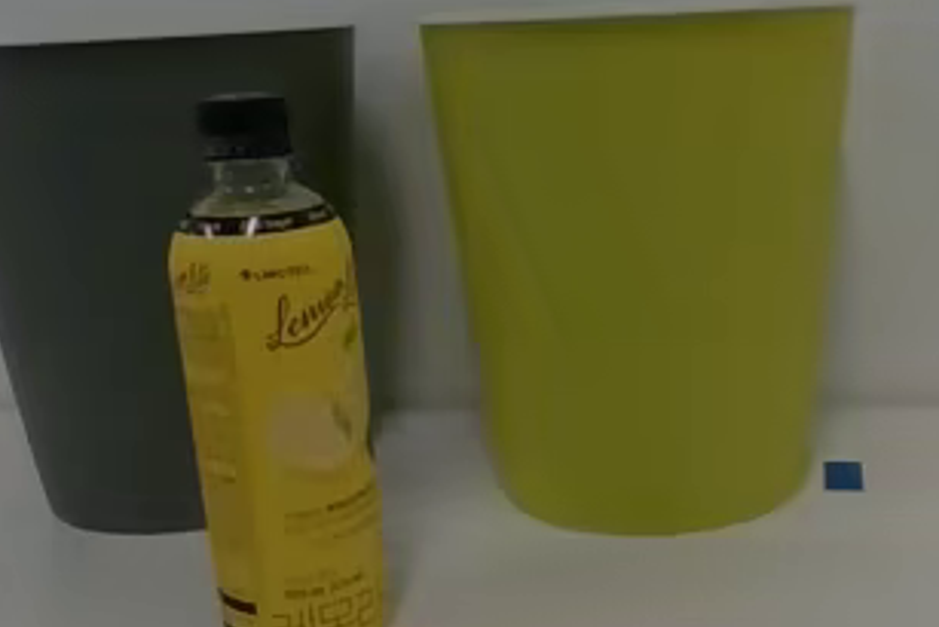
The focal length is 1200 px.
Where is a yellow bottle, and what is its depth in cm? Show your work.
Location: (267, 313)
Endpoints: (186, 392), (362, 367)
Size in pixels = sqrt((362 - 186)^2 + (392 - 367)^2) = 178 px
Physical size ≈ 6.1 cm
Depth = focal length * physical size / size in pixels = 1200 * 6.1 / 178 = 41.1 cm
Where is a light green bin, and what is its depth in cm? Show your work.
Location: (649, 258)
Endpoints: (635, 19), (656, 533)
Size in pixels = sqrt((656 - 635)^2 + (533 - 19)^2) = 514 px
Physical size ≈ 22.4 cm
Depth = focal length * physical size / size in pixels = 1200 * 22.4 / 514 = 52.3 cm
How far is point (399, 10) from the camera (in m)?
0.664
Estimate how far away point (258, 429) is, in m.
0.414
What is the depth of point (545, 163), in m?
0.487
